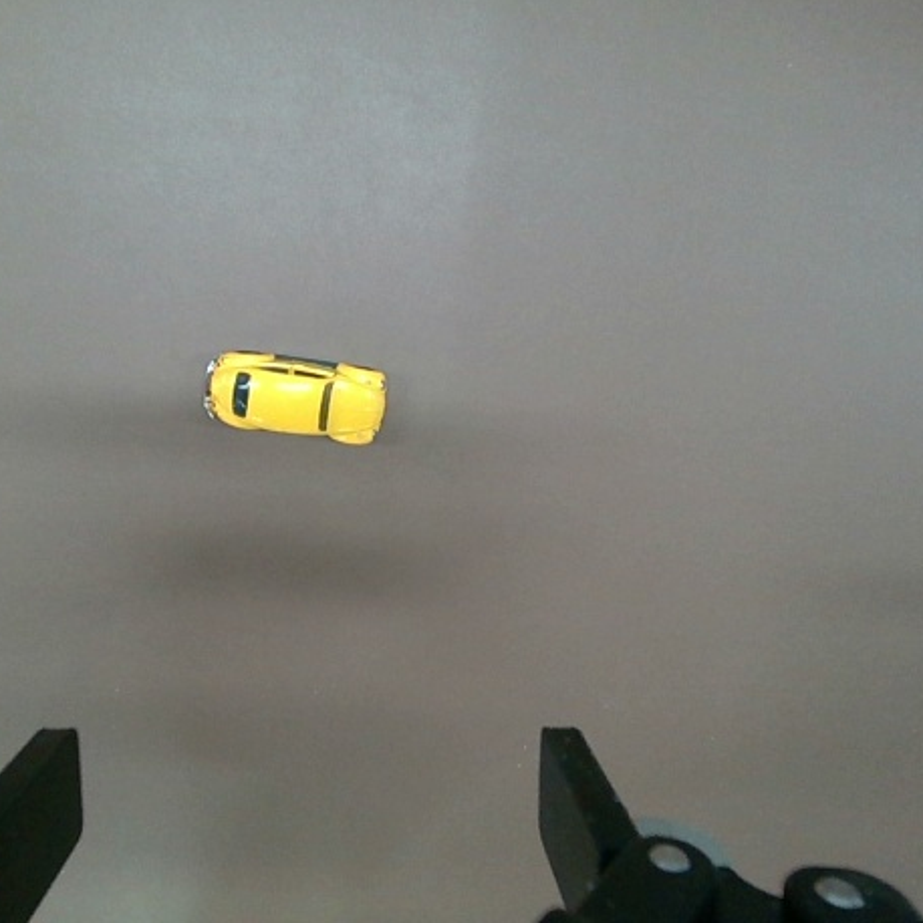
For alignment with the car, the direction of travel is left.
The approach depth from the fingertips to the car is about 11.8 in.
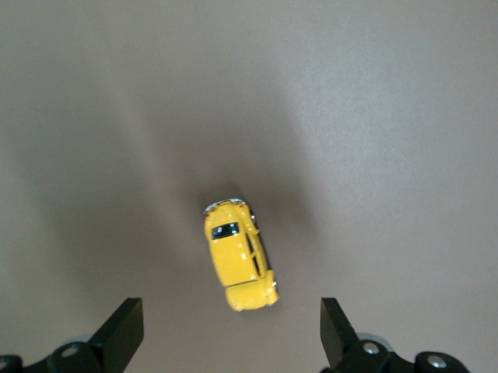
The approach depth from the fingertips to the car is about 3.8 in.
